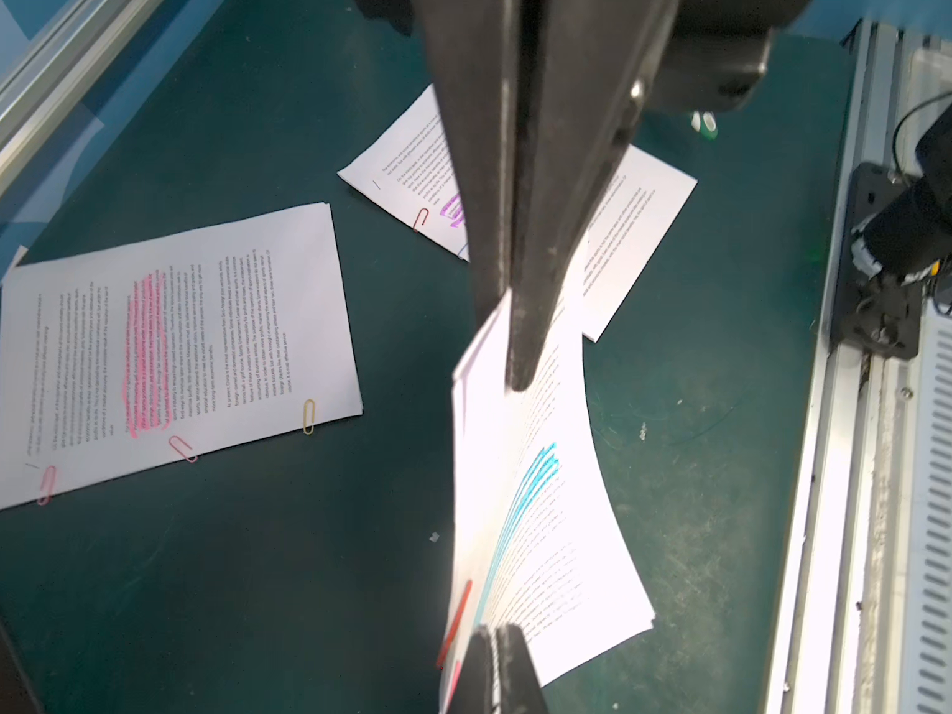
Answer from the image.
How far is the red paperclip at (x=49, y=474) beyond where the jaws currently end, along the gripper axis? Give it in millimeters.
208 mm.

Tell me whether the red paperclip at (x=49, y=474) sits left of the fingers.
Yep.

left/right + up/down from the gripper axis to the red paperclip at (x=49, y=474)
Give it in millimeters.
353 mm to the left; 108 mm down.

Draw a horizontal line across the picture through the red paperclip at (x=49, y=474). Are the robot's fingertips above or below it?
Below.

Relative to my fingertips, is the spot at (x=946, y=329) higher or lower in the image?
Higher.

